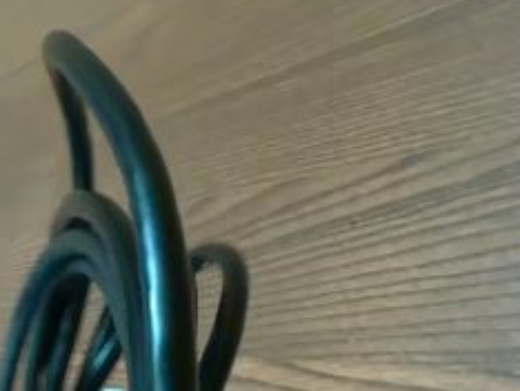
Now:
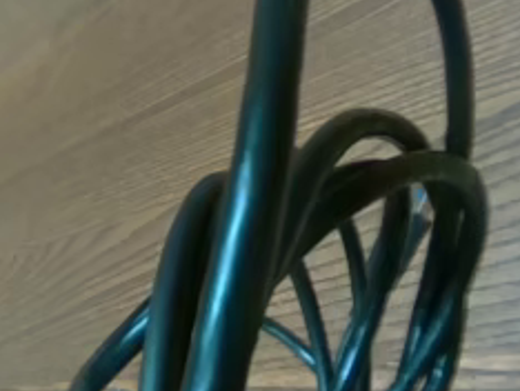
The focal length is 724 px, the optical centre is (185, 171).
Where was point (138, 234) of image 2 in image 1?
[238, 209]
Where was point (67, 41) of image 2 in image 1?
[171, 6]
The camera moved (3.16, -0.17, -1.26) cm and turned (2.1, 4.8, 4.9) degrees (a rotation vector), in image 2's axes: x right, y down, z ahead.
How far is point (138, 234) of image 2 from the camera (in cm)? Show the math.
In image 1: (238, 209)
Lens distortion: small
With the camera's turn undone = (238, 209) rotated by (-2.1, -4.8, -4.9) degrees = (182, 233)
Parallax in x = 182 - 138 = 44 px
Pixels from centre = 182 - 185 = -3 px
Depth = (focal length * move right - pixels from centre * move ahead) / parallax = (724 * 3.16 - (-3) * (-1.26)) / 44 = (2287.84 - 3.78) / 44 = 2284.06 / 44 = 51.9 cm
